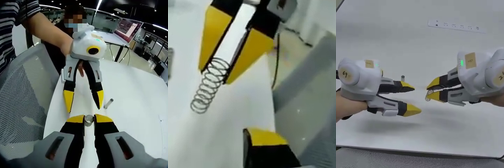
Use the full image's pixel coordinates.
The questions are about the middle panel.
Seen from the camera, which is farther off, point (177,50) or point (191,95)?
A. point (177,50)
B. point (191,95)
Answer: A.
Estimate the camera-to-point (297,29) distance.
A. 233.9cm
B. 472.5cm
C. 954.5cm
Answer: B.
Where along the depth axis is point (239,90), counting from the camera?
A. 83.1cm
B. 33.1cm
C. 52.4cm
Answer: B.
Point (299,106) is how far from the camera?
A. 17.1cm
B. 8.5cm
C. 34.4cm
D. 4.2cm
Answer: C.
